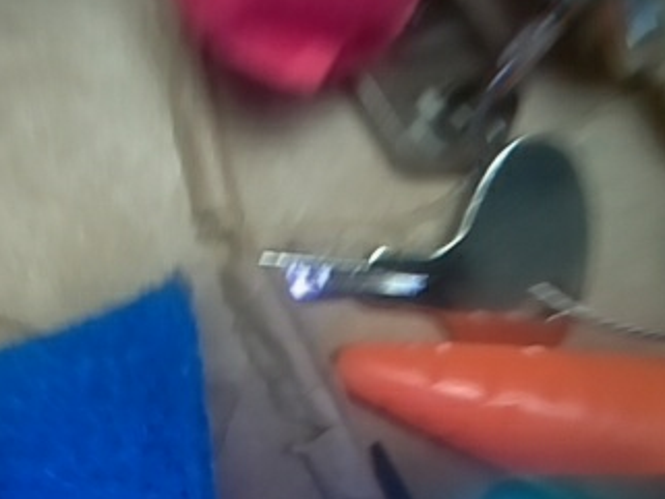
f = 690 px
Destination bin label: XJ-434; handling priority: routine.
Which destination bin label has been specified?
The specified destination bin label is XJ-434.
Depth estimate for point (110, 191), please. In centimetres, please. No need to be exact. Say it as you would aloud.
Nine centimetres.
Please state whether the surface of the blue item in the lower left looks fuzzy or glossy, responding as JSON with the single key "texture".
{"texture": "fuzzy"}
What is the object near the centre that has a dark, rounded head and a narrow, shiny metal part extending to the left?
It resembles a key, although the blur prevents certain identification.
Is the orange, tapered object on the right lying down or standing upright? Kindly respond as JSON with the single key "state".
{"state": "lying down"}
